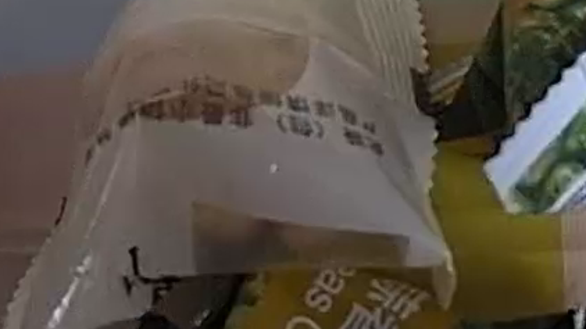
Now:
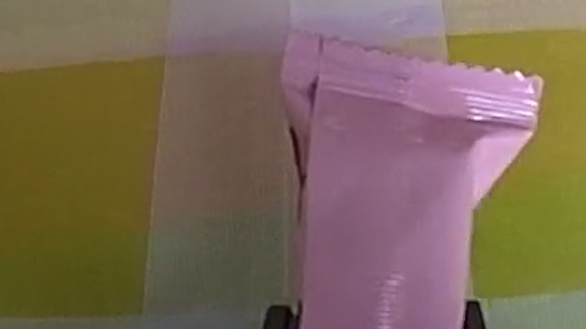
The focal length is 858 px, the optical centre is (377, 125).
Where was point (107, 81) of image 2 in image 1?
out of view
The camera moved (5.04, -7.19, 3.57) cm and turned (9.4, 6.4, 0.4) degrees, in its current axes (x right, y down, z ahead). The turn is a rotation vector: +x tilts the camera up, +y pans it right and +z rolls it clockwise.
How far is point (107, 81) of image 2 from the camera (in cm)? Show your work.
In image 1: out of view, so can't triangulate
Estimated depth: about 17.0 cm
